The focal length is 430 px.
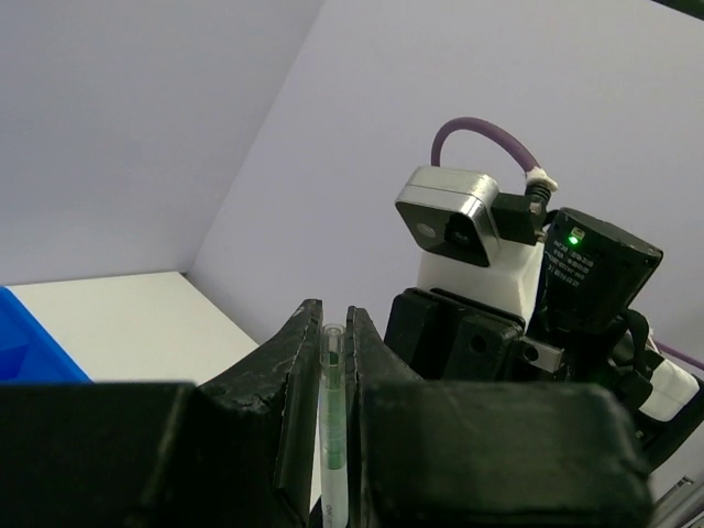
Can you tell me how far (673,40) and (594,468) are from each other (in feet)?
2.677

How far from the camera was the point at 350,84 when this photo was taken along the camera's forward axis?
830mm

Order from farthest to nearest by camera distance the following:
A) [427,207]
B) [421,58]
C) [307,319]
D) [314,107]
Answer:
1. [314,107]
2. [421,58]
3. [427,207]
4. [307,319]

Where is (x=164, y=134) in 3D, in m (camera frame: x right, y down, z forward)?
(-0.321, -0.228, 0.735)

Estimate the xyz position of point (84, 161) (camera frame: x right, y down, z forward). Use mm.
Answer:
(-407, -162, 650)

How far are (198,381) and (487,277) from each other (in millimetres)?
628

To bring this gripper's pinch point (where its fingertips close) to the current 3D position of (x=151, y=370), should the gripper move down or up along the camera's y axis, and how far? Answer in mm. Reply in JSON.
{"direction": "down", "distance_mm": 142}

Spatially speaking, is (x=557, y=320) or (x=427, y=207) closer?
(x=427, y=207)

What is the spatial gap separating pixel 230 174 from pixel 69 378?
552 mm

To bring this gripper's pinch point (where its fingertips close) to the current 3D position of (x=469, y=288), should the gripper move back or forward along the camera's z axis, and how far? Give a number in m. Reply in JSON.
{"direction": "forward", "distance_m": 0.048}

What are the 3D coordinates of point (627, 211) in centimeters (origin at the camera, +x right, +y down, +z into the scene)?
(42.3, -8.6, 65.7)

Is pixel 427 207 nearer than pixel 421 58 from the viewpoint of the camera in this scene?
Yes

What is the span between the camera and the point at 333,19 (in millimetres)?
834

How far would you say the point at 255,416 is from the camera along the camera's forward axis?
0.055 meters

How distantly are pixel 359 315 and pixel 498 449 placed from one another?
10.1cm

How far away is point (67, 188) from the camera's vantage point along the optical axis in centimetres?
65.6

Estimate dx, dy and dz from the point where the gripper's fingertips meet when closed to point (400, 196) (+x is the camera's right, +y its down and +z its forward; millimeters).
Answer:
(27, -48, 40)

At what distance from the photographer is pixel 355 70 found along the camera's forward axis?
82.4 cm

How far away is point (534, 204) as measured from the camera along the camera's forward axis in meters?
0.170

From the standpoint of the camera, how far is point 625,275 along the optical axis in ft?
0.709

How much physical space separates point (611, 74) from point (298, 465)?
771mm

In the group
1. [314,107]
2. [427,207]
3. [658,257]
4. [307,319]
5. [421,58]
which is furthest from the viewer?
[314,107]

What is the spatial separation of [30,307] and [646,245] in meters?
0.764

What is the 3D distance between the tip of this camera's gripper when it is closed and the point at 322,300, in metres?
0.742

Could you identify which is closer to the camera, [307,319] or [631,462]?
[631,462]

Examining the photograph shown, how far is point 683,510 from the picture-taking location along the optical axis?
63.0 cm

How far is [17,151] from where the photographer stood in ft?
1.857
